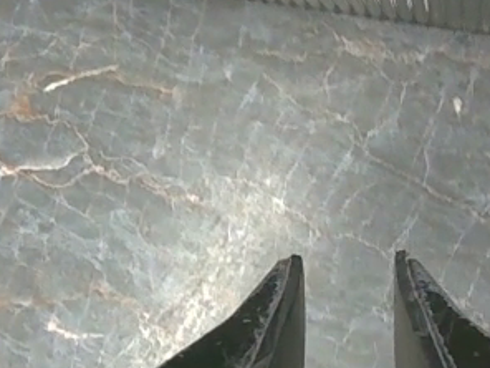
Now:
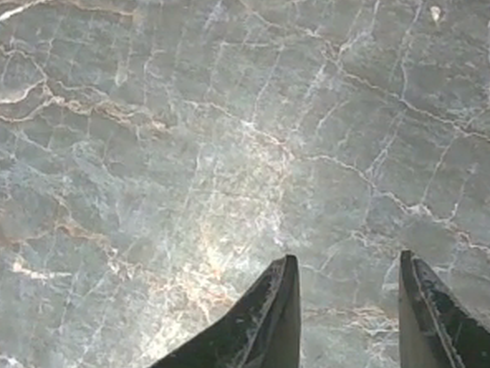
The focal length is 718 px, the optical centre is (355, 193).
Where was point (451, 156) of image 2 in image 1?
[468, 240]
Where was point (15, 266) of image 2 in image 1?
[50, 325]
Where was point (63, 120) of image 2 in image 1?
[102, 188]
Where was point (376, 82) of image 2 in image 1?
[400, 167]
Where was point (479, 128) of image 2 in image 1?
out of view
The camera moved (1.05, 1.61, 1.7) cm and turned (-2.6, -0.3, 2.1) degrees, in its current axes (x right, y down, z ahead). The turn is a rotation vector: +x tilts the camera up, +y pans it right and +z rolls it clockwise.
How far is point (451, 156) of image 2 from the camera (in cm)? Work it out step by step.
Match in image 1: (468, 240)
Lens distortion: small
Corrected for the turn = (468, 240) rotated by (2.6, 0.3, -2.1) degrees = (473, 203)
Parallax in y = 203 − 156 = 47 px
Pixels from centre = 203 − 193 = 10 px
Depth = (focal length × move down − pixels from centre × move ahead) / parallax = (718 × 1.61 − 10 × 1.7) / 47 = (1155.98 − 17) / 47 = 1138.98 / 47 = 24.2 cm
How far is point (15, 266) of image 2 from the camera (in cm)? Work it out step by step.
Match in image 1: (50, 325)
Lens distortion: small
Corrected for the turn = (50, 325) rotated by (2.6, 0.3, -2.1) degrees = (61, 302)
Parallax in x = 61 − 15 = 46 px
Pixels from centre = 61 − 355 = -294 px
Depth = (focal length × move right − pixels from centre × move ahead) / parallax = (718 × 1.05 − (-294) × 1.7) / 46 = (753.9 − (-499.8)) / 46 = 1253.7 / 46 = 27.3 cm
